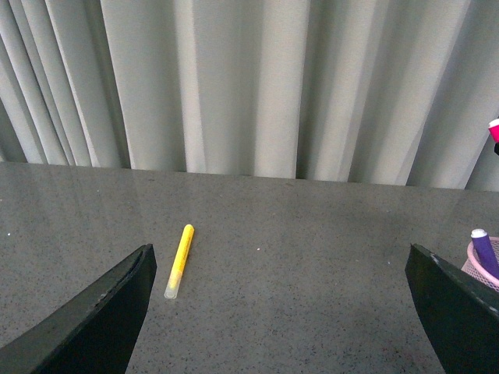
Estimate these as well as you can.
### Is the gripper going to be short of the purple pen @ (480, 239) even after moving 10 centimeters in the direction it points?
yes

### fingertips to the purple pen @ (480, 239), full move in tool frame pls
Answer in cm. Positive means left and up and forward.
[-24.5, -14.6, 18.9]

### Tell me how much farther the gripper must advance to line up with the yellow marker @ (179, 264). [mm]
241

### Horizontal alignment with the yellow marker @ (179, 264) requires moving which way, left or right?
left

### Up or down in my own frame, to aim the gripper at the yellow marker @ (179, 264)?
down

